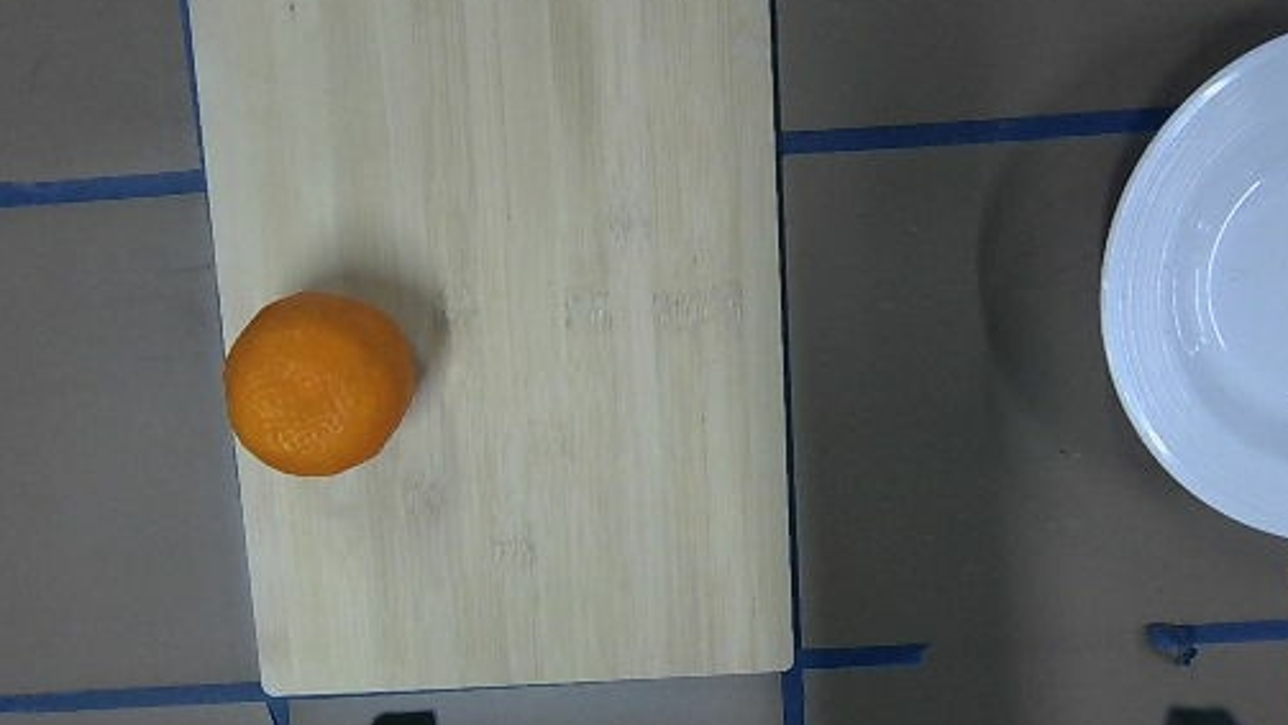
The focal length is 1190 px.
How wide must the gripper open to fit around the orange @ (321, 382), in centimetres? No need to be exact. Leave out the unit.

7

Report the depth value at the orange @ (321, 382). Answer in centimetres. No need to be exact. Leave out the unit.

45

